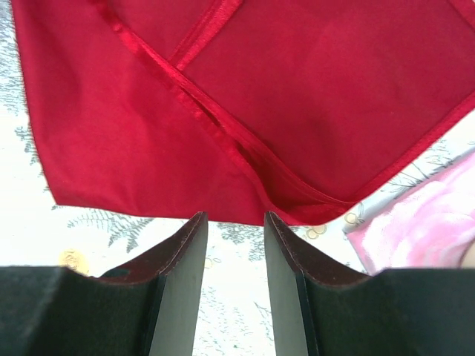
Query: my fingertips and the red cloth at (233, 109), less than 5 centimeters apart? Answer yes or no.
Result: no
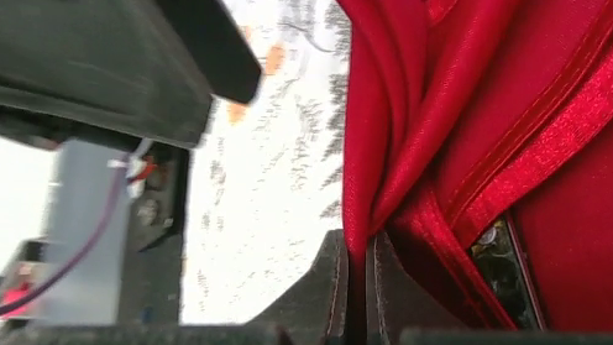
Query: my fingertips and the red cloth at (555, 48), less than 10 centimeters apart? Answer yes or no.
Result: yes
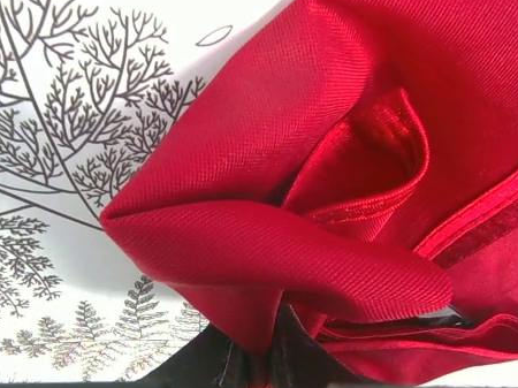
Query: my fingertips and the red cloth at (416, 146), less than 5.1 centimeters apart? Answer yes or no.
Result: no
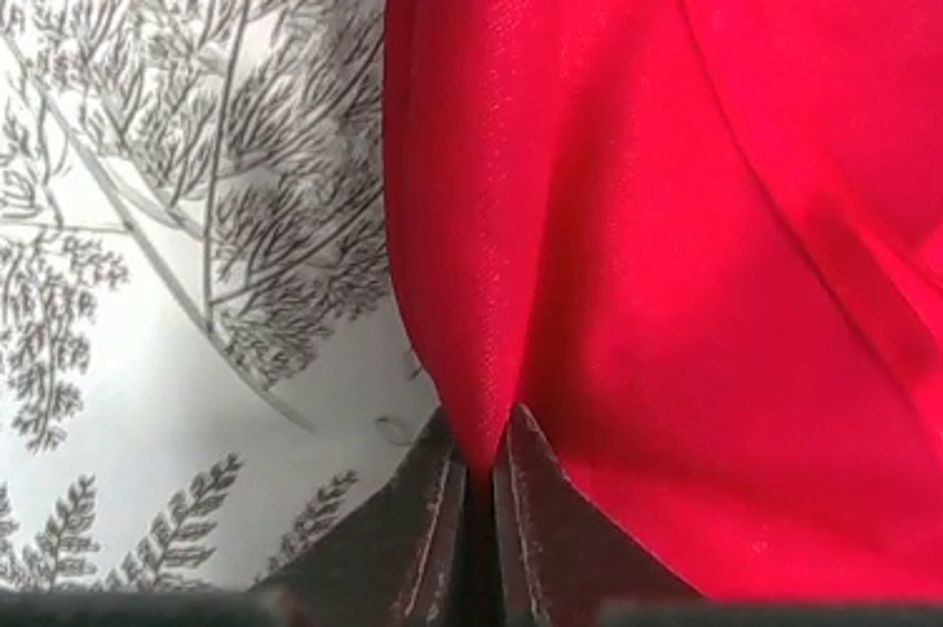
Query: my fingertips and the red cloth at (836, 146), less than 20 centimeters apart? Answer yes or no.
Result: yes
